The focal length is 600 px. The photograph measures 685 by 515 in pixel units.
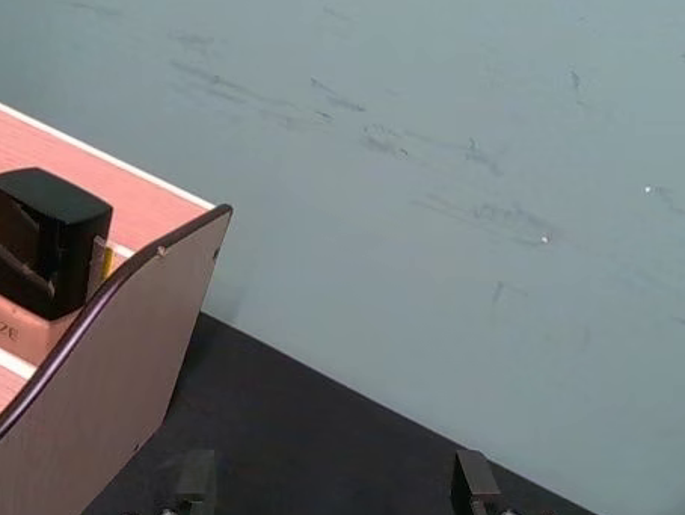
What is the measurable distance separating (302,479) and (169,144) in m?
0.25

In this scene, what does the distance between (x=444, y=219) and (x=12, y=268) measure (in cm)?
26.5

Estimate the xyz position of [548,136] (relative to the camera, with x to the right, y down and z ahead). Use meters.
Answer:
(0.121, -0.071, 0.361)

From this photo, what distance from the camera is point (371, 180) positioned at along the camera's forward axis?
395mm

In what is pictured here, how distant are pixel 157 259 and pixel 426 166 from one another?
8.55 inches

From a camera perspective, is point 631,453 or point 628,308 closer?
point 628,308

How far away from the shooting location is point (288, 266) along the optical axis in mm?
428

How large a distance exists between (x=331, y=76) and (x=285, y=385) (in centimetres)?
20.5

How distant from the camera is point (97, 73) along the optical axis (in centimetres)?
42.1

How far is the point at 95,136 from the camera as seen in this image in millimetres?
436

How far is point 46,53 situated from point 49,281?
0.30 meters

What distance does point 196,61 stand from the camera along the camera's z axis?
0.40 metres

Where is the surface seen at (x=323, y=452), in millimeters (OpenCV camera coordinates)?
(-11, 118, 355)

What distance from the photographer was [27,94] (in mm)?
440

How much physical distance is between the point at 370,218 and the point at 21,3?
295mm

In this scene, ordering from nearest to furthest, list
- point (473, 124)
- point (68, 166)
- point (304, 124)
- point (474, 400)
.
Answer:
point (68, 166) → point (473, 124) → point (304, 124) → point (474, 400)

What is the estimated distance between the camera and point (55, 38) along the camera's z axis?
1.381 feet

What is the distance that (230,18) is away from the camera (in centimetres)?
38.6

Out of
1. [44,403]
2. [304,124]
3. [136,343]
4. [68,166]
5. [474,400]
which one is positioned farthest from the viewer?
[474,400]

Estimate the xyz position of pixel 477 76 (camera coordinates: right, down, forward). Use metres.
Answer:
(0.079, -0.107, 0.360)

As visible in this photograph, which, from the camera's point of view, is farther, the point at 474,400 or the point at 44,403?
the point at 474,400

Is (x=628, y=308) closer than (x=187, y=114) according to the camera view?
Yes

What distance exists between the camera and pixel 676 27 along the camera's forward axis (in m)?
0.33
